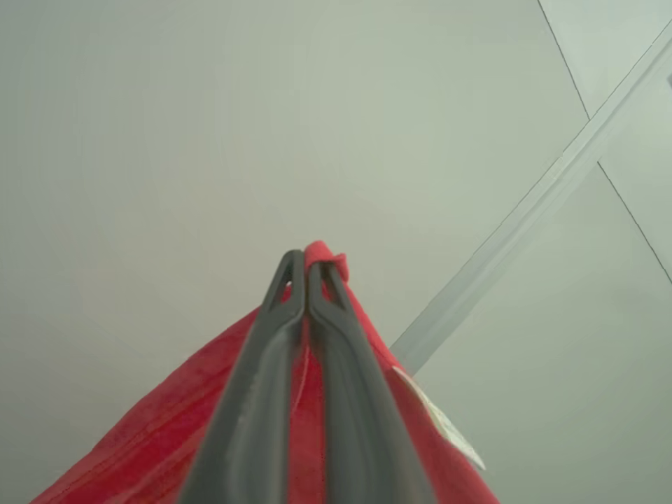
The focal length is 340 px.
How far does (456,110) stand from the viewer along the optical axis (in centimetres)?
50.5

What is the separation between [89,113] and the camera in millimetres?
314

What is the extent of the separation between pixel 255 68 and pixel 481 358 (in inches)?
22.17

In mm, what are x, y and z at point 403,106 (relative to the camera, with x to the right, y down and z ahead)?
(91, -199, 471)

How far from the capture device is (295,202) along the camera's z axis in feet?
1.441

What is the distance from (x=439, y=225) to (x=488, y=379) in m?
0.294

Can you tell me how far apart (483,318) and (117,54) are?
2.037ft

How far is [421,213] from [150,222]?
0.371m

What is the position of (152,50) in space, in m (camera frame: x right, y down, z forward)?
(-0.194, -0.216, 0.332)

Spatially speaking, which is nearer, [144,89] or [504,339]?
[144,89]

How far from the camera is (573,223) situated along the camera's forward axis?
60.3 cm

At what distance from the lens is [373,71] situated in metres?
0.444

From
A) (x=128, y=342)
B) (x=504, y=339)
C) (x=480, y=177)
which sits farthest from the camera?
(x=504, y=339)

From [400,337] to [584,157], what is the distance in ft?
1.362

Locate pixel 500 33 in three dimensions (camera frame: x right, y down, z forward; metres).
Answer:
(0.239, -0.317, 0.506)

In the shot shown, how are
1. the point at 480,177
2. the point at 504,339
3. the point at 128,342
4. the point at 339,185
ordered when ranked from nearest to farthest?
the point at 128,342
the point at 339,185
the point at 480,177
the point at 504,339

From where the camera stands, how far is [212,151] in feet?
1.249

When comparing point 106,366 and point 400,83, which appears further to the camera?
point 400,83

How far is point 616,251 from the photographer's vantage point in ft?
2.204

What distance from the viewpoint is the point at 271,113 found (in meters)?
0.402

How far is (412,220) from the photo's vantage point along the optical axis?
51.7cm

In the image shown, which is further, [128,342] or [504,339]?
[504,339]

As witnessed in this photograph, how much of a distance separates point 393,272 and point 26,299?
45.6 centimetres
